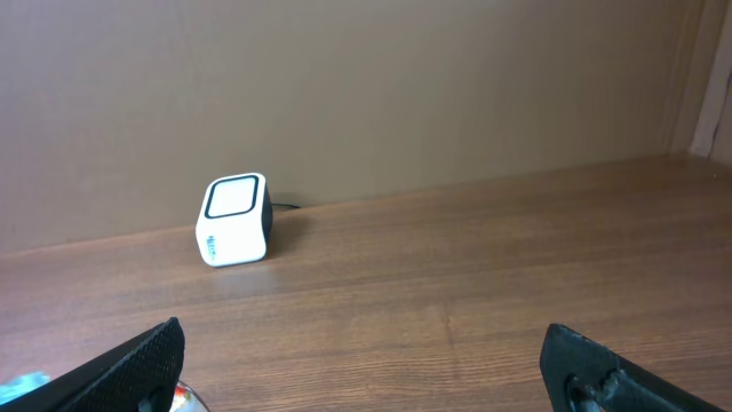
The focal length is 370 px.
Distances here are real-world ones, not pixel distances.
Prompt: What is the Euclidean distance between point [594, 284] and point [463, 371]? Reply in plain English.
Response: About 17.3 centimeters, straight-line.

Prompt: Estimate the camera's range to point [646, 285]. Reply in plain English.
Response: Its depth is about 35.5 centimeters.

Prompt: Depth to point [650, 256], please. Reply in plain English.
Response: About 39.3 centimeters.

